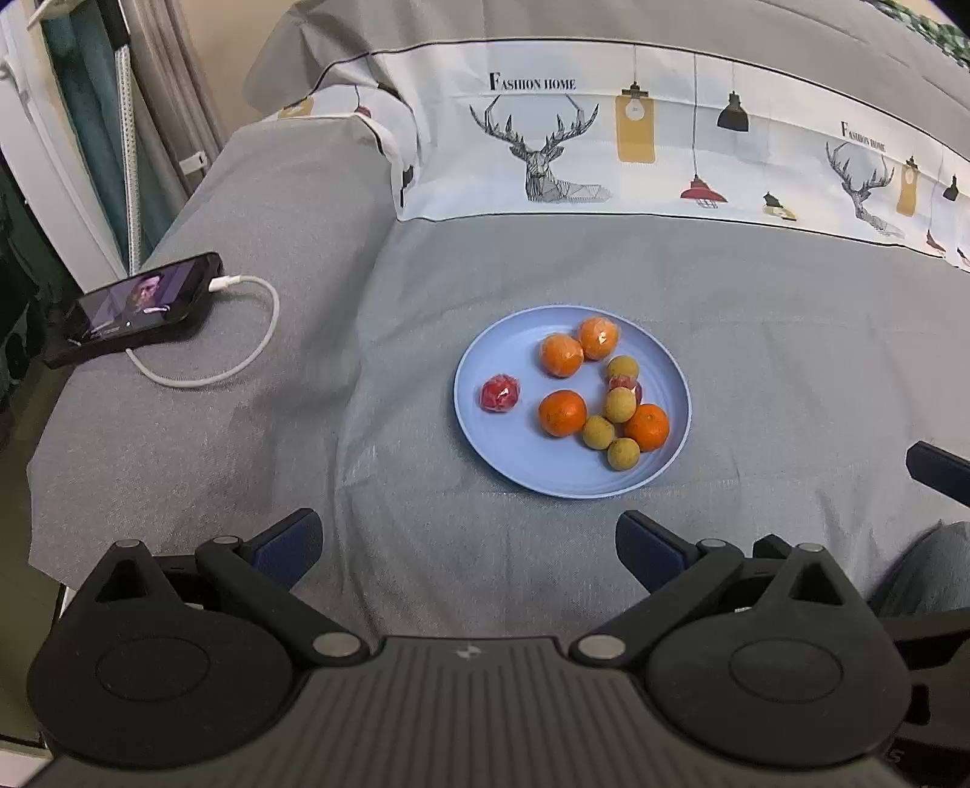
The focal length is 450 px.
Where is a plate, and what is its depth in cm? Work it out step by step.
Pixel: (510, 441)
Opposite edges: (455, 376), (689, 428)
Span in pixels = sqrt((689 - 455)^2 + (428 - 376)^2) = 240 px
Real span ≈ 19.9 cm
Distance = focal length * real span / span in pixels = 450 * 19.9 / 240 = 37.3 cm
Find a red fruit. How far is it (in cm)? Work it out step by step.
Pixel: (500, 392)
Opposite edges: (481, 393), (519, 393)
Span in pixels = 519 - 481 = 38 px
Real span ≈ 3.2 cm
Distance = focal length * real span / span in pixels = 450 * 3.2 / 38 = 37.9 cm
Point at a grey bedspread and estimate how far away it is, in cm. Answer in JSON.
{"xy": [819, 354], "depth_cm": 39.0}
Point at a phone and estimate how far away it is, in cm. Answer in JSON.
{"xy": [159, 305], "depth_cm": 24.0}
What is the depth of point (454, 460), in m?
0.353
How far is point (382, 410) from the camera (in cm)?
38.5
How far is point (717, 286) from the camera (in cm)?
46.1
